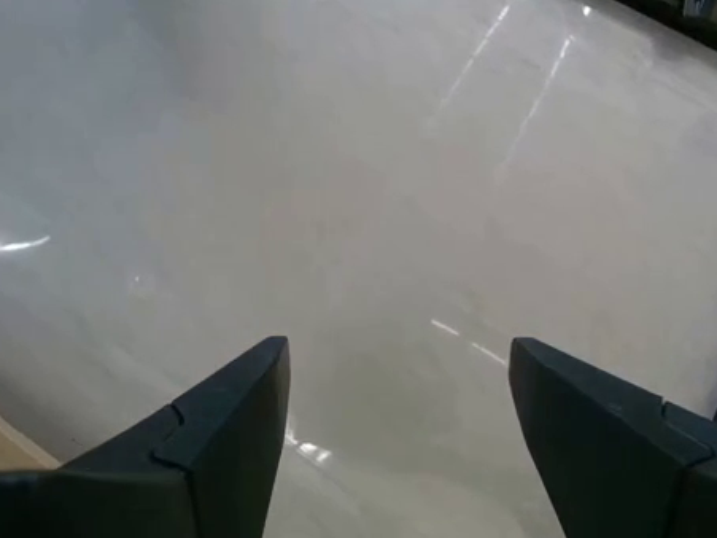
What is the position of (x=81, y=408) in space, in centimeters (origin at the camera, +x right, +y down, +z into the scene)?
(-17.6, 8.9, 32.9)

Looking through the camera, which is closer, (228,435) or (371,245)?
(228,435)

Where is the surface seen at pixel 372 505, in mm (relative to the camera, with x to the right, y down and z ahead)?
(9, 145, 315)

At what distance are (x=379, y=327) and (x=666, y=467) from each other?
277 mm

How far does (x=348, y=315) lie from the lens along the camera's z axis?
33.9 cm

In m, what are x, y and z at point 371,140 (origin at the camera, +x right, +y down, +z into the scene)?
(0.009, -0.090, 0.364)

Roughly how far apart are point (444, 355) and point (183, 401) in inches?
10.81

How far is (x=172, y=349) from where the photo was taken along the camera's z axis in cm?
33.6

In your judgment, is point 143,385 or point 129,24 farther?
point 129,24

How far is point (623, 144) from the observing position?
362 mm

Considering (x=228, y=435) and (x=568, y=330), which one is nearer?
(x=228, y=435)

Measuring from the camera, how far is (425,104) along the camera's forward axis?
370mm

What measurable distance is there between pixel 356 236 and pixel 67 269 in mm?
195

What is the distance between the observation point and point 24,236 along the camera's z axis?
1.158ft

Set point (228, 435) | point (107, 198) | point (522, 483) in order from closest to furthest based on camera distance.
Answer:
point (228, 435) → point (522, 483) → point (107, 198)

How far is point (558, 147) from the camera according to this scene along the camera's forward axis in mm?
362

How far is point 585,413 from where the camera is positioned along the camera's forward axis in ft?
0.259

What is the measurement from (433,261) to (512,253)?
0.177ft

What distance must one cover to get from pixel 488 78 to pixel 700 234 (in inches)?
7.15

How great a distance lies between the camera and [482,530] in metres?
0.311

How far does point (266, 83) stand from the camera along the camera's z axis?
0.374 m

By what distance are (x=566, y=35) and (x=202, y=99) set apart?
0.271 metres

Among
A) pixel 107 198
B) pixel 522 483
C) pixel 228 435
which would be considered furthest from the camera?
pixel 107 198
